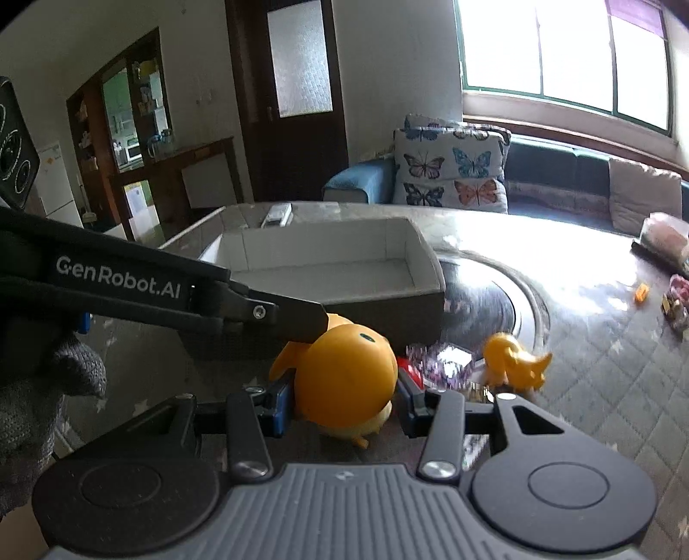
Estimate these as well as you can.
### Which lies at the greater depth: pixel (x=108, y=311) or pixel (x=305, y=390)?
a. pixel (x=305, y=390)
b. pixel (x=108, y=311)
a

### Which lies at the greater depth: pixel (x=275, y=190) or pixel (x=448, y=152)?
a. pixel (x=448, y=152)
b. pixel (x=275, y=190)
b

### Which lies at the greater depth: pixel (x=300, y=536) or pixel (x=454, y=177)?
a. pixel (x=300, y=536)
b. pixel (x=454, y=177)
b

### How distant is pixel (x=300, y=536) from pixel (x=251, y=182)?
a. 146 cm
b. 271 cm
b

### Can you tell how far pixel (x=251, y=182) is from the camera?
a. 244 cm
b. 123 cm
a

